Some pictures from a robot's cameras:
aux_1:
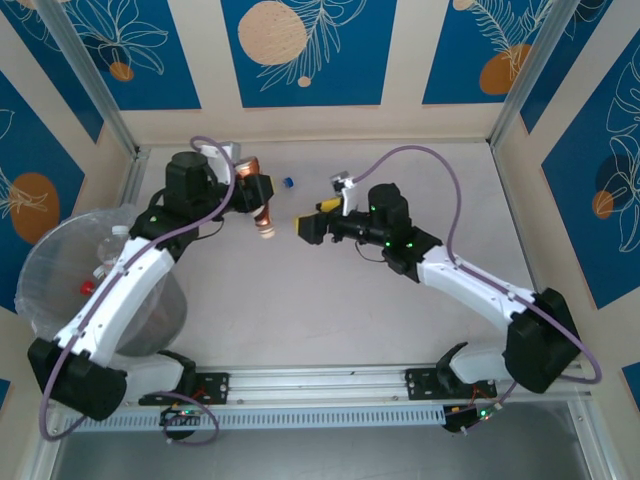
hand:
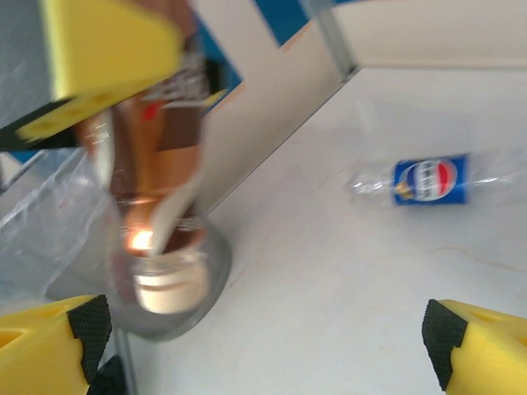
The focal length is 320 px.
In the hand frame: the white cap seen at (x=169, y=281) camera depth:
14.8 cm.
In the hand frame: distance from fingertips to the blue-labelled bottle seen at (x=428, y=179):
32.3 cm.
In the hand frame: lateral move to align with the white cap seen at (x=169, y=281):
Left 4.4 cm.
